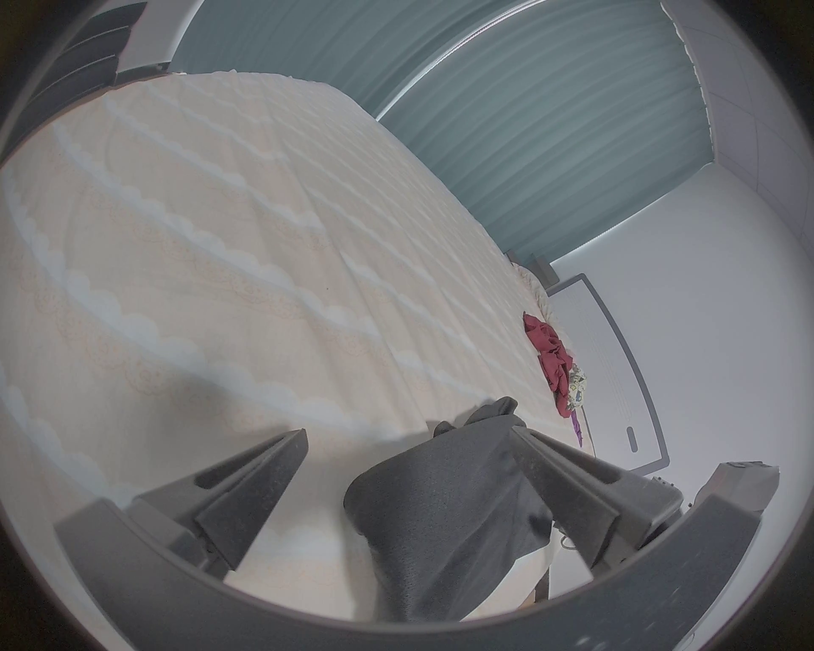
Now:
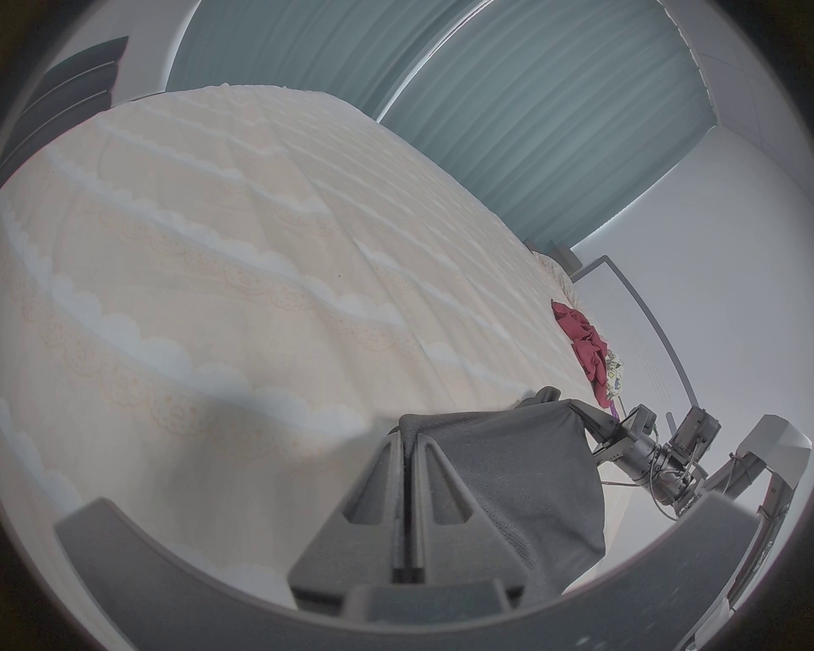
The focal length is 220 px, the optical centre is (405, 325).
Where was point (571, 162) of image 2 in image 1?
[561, 181]
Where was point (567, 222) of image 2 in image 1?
[550, 238]
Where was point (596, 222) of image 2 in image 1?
[578, 241]
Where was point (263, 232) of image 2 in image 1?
[263, 243]
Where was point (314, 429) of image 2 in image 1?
[302, 416]
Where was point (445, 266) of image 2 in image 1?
[422, 279]
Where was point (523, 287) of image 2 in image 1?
[496, 299]
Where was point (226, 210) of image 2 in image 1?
[231, 218]
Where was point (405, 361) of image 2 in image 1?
[377, 366]
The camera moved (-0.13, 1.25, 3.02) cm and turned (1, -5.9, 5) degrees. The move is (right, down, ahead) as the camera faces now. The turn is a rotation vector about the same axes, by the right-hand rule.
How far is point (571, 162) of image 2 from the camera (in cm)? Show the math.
Same point in image 1: (561, 181)
Lens distortion: too large to triangulate
Estimated depth ≈ 107.1 cm
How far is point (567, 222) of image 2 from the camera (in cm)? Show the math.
Same point in image 1: (550, 238)
Lens distortion: too large to triangulate
Estimated depth ≈ 148.2 cm
